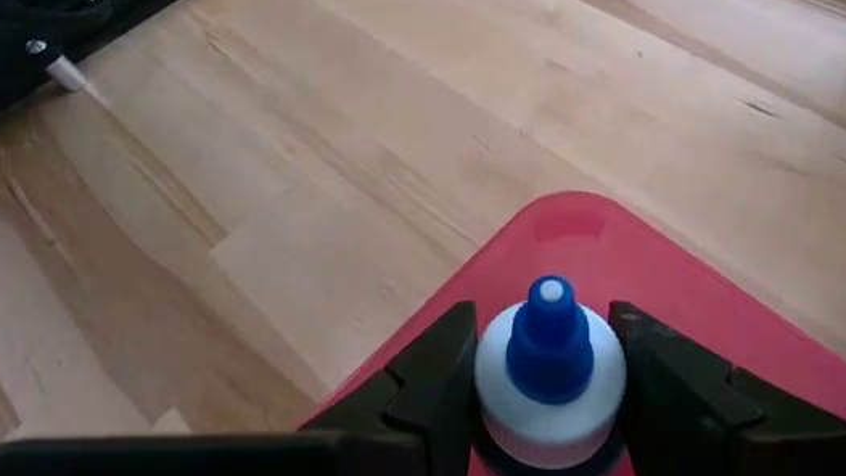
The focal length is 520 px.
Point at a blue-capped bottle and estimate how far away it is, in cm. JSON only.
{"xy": [547, 357], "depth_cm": 7.9}
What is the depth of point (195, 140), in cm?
25.9
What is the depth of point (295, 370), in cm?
19.6
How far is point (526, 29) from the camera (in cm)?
27.4
